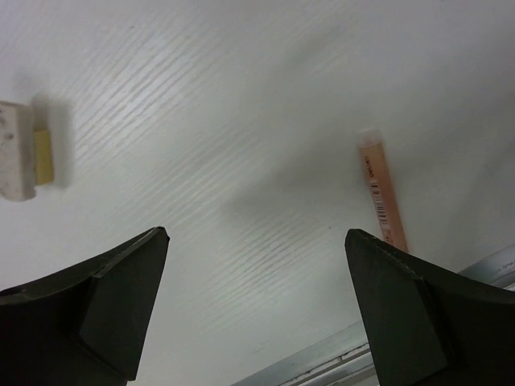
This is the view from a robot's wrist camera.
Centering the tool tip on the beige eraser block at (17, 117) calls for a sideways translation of twelve centimetres left.
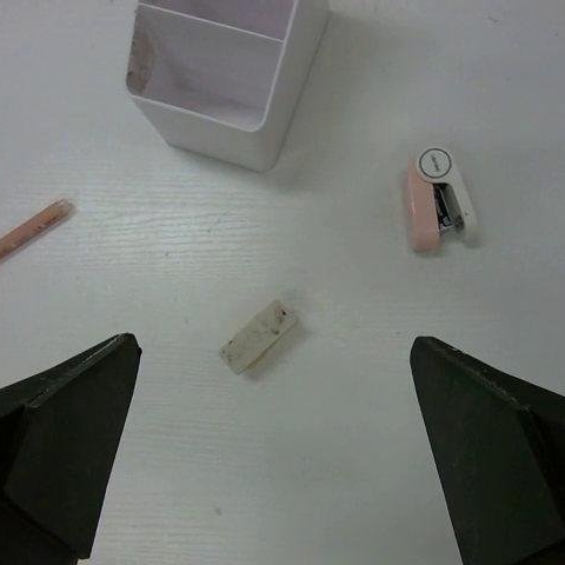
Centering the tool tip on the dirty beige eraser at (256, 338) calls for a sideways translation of one centimetre left.
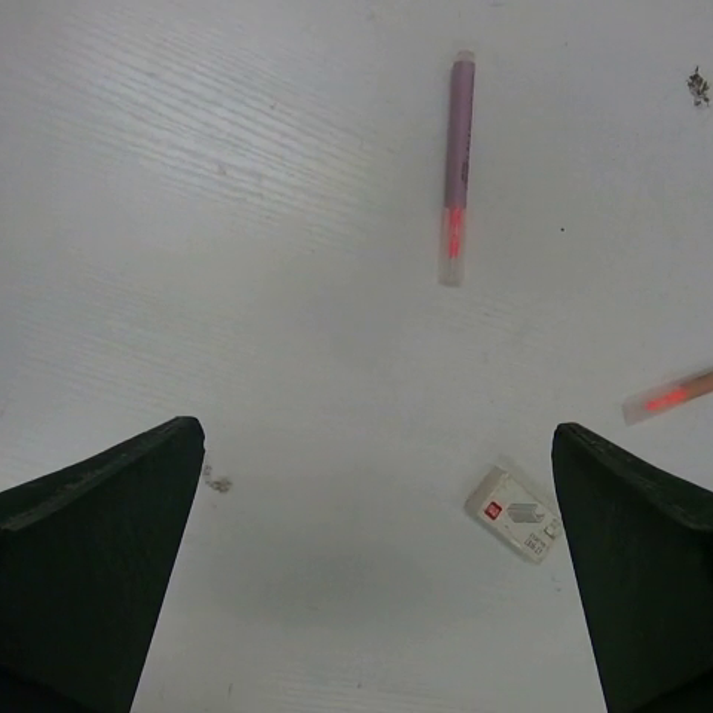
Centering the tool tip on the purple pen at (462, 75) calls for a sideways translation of four centimetres right.
